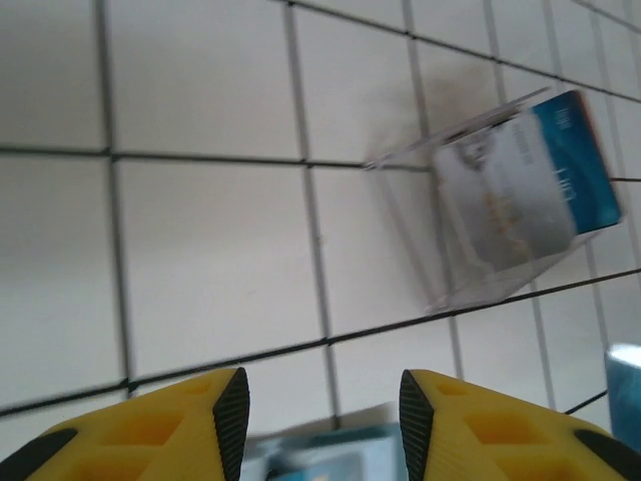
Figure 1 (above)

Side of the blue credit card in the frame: right.
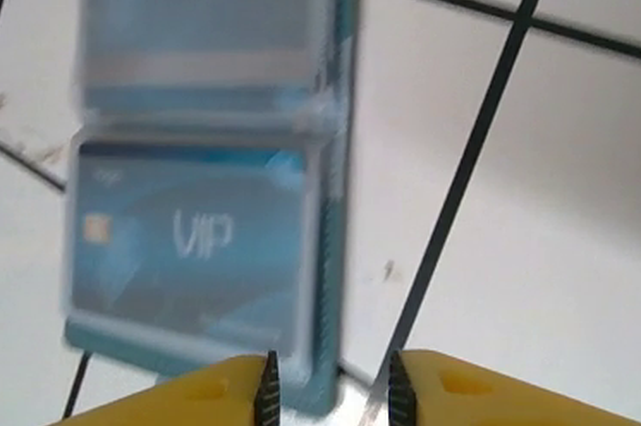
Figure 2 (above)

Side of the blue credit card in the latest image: left.
